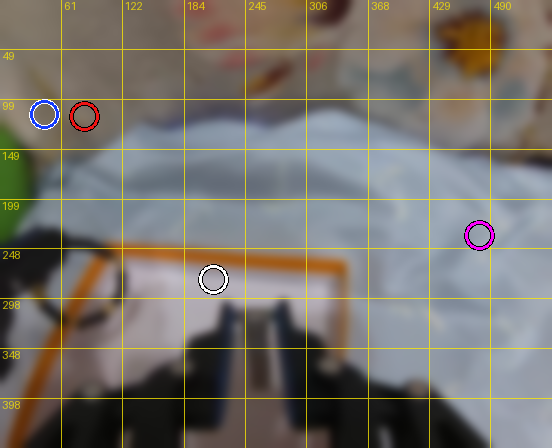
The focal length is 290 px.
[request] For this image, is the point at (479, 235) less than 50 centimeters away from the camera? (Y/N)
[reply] Y
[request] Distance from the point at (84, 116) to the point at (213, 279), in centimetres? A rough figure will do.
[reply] 28 centimeters
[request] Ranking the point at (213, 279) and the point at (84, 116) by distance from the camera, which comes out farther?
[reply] The point at (84, 116)
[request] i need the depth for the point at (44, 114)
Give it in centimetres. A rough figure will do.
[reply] 30 centimeters
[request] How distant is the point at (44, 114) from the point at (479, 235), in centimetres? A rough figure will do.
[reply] 52 centimeters
